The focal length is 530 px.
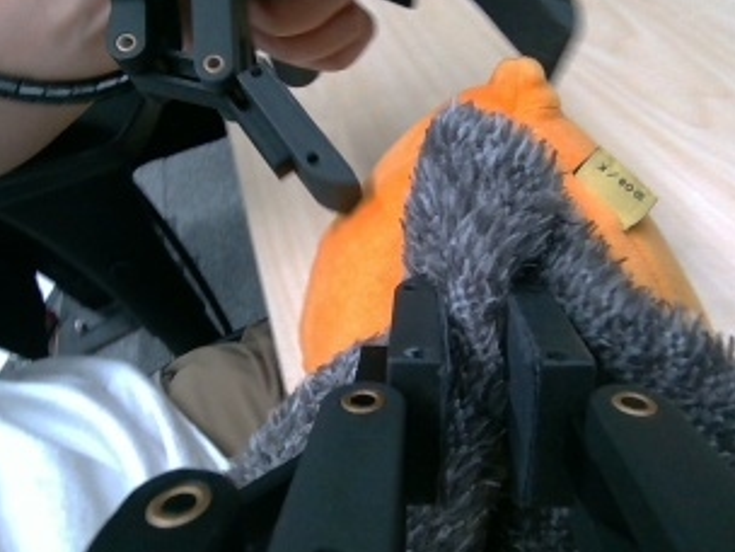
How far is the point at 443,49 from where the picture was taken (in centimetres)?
35.6

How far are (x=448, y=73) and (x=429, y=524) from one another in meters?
0.315

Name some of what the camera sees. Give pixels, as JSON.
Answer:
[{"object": "small yellow tag", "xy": [615, 190]}, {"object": "orange plush", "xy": [371, 272]}]

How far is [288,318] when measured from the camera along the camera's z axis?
274mm

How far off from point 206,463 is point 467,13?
1.132ft

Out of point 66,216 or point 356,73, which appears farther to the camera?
point 66,216

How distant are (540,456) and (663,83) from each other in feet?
0.894

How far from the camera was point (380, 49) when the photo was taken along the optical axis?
0.386 meters

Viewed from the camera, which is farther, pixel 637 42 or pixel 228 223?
pixel 228 223

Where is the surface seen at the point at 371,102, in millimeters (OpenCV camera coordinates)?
(3, -116, 354)

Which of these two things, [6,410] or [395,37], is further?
[395,37]

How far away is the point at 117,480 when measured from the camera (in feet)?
0.984

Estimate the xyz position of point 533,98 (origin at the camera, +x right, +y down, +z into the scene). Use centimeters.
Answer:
(4.8, -5.2, 14.9)

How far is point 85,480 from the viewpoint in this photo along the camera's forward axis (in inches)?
11.51

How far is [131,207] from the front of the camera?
0.432m

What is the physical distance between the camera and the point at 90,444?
1.034 ft

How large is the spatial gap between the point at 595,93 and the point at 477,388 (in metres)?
0.258

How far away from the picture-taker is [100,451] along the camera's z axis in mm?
313
